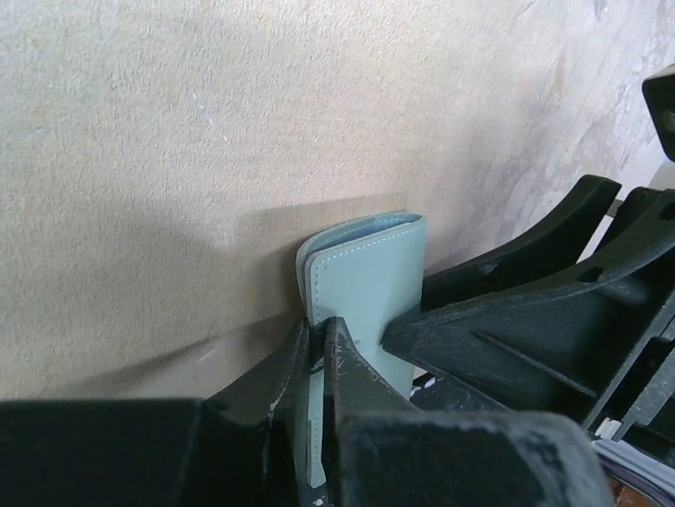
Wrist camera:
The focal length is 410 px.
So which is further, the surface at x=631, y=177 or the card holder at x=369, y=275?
surface at x=631, y=177
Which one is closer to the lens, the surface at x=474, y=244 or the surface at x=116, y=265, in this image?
surface at x=116, y=265
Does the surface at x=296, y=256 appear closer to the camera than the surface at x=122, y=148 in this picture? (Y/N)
N
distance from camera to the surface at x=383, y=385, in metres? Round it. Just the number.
0.08
